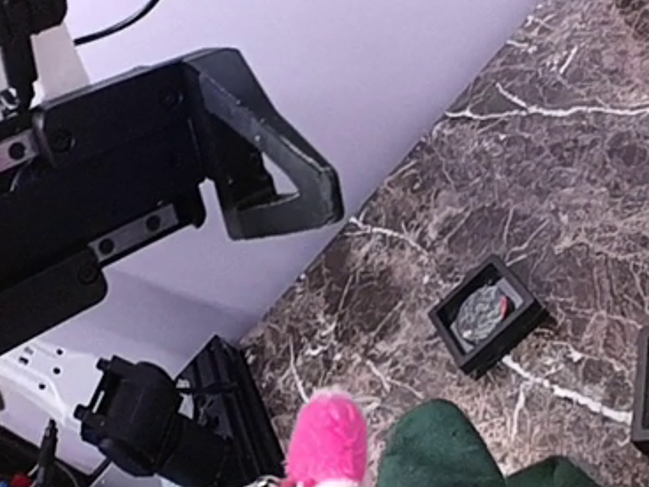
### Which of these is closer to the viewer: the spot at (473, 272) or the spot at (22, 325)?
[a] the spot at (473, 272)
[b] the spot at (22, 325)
[b] the spot at (22, 325)

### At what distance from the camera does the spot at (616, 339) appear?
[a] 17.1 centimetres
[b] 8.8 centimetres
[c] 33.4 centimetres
[c] 33.4 centimetres

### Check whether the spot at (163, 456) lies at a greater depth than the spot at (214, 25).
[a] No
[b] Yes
[a] No

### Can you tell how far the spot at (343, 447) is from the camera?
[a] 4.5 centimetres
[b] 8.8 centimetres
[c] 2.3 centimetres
[b] 8.8 centimetres

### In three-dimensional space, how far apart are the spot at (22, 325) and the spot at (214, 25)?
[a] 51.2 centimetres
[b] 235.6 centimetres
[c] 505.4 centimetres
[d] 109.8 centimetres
[a] 51.2 centimetres

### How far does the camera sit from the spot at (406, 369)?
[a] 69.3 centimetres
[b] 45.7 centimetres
[b] 45.7 centimetres

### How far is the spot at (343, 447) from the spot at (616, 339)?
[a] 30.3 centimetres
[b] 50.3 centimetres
[a] 30.3 centimetres

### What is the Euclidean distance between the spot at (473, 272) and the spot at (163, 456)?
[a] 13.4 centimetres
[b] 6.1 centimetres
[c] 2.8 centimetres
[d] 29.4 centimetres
[d] 29.4 centimetres

